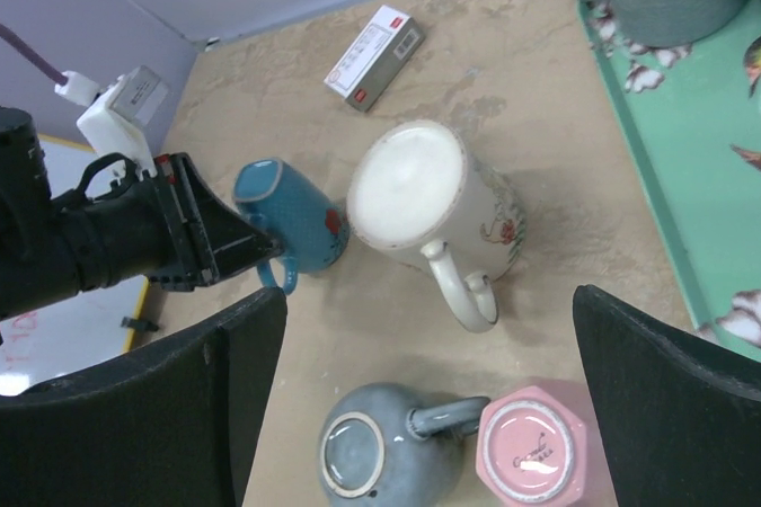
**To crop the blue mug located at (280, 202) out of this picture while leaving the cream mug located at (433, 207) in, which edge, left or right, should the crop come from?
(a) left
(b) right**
(a)

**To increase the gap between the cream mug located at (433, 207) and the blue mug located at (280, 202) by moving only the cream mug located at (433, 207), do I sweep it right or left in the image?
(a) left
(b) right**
(b)

